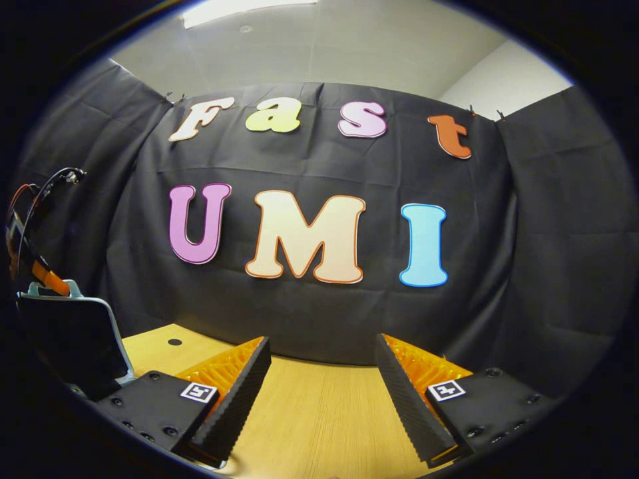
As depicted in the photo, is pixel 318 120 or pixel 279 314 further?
pixel 318 120

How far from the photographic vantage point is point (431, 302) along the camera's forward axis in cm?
62.5

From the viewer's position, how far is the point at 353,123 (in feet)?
2.469

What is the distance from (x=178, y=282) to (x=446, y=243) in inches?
39.14

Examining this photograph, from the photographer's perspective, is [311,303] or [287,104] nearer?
[311,303]

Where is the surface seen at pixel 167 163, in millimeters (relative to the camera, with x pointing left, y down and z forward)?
(685, -394, 718)

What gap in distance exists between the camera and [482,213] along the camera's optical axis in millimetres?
659

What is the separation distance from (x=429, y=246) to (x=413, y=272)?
11.7 cm

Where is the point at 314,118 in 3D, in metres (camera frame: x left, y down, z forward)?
(0.024, -0.574, 0.759)

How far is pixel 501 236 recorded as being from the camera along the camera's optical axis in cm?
64.8

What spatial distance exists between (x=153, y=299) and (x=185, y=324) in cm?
19.5

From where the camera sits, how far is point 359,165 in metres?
0.718

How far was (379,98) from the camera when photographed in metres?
0.771

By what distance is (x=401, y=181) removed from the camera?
70.7cm

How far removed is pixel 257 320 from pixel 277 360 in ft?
0.587

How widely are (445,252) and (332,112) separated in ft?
2.582

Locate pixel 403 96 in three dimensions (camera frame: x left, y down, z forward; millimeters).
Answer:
(-408, -818, 770)

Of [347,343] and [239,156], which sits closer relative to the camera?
[347,343]

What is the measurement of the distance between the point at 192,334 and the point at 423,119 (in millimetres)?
1437

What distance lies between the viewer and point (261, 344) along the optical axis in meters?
0.139

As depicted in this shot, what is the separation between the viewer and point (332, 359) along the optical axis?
24.67 inches
